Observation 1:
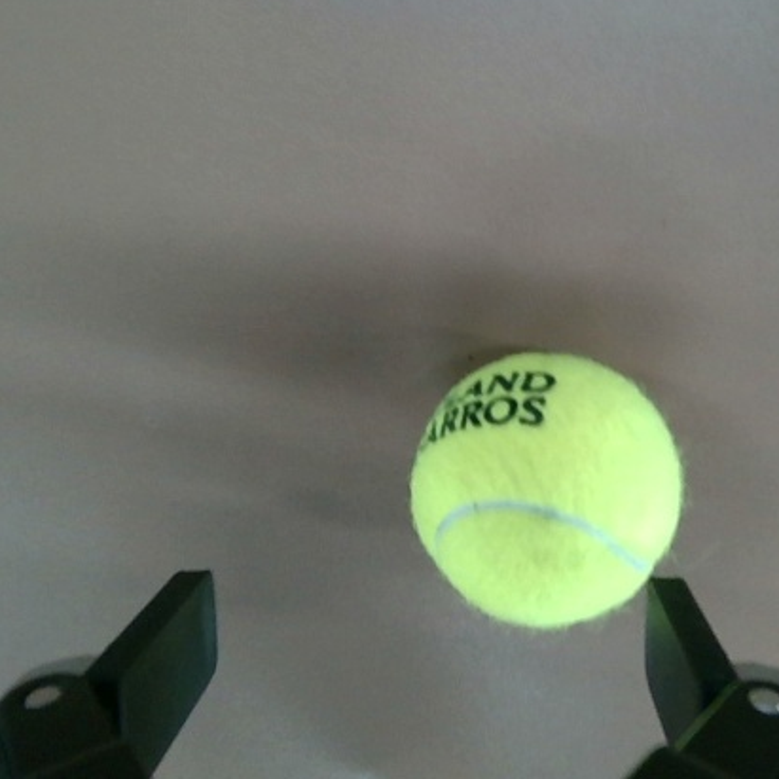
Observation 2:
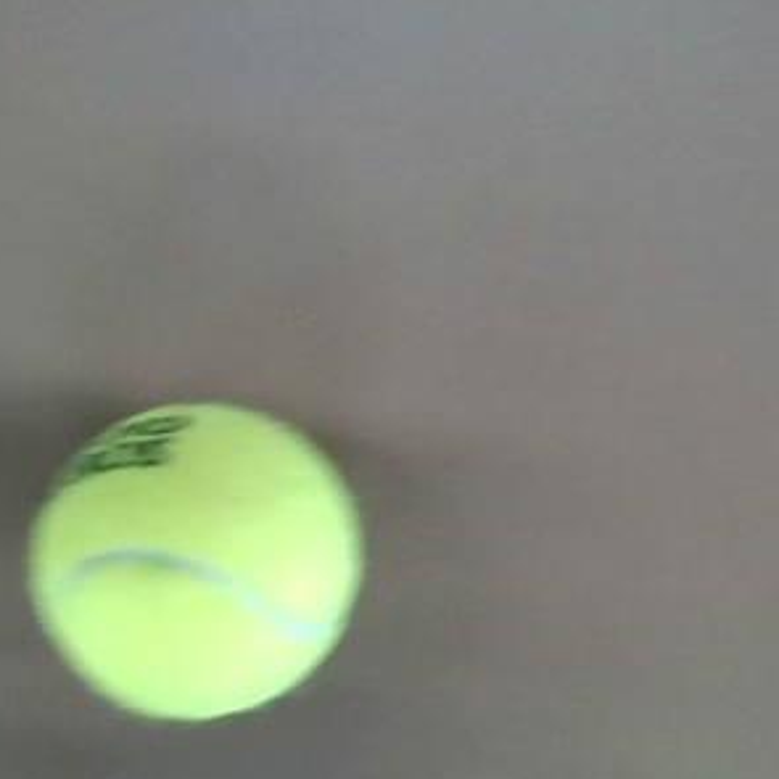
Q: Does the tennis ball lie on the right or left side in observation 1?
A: right
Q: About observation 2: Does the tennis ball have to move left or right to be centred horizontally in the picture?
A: right
